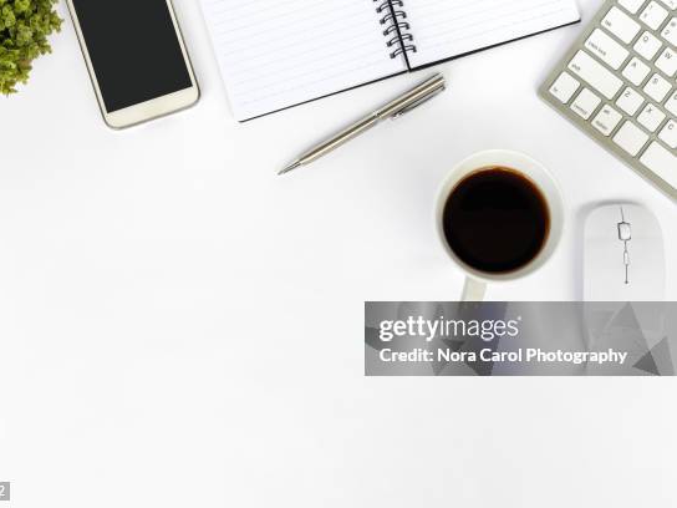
Operator: will need to grip the white computer mouse near (x=624, y=255), how wide is it
[millimeters]
Robot: 58 millimeters
Operator: How much length does the pen clip near (x=417, y=103) have, in millimeters?
Robot: 46 millimeters
Operator: Tell me the width of the white coffee mug near (x=529, y=173) in the real world. [millimeters]
Robot: 89 millimeters
Operator: Verify: width of the black coffee near (x=497, y=221) > 60 millimeters?
Robot: Yes
Operator: The keyboard key near (x=595, y=75) length, in millimeters?
Robot: 40 millimeters
Operator: How broad is the pen clip near (x=417, y=103), in millimeters?
Robot: 4 millimeters
Operator: Would you mind estimating how wide the silver ballpoint pen near (x=375, y=120) is, in millimeters?
Robot: 9 millimeters
